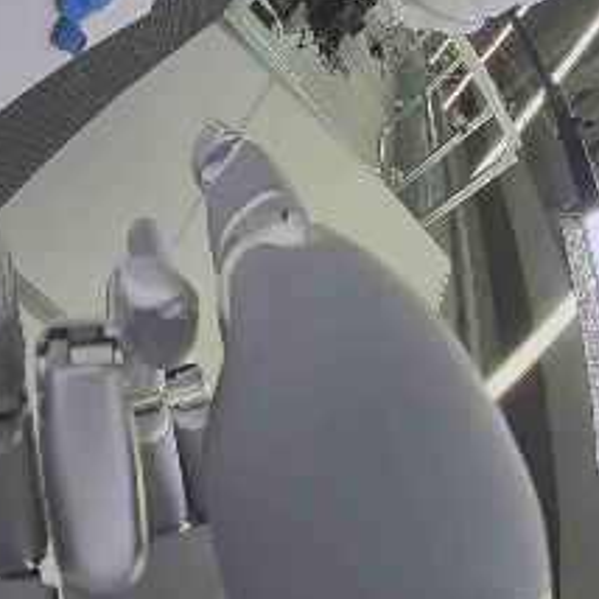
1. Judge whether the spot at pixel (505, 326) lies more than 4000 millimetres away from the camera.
no
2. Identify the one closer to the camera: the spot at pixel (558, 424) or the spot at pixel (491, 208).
the spot at pixel (558, 424)
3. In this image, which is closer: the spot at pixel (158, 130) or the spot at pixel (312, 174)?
the spot at pixel (158, 130)
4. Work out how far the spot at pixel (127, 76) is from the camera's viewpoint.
449 millimetres
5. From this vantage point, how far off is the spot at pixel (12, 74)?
191 millimetres
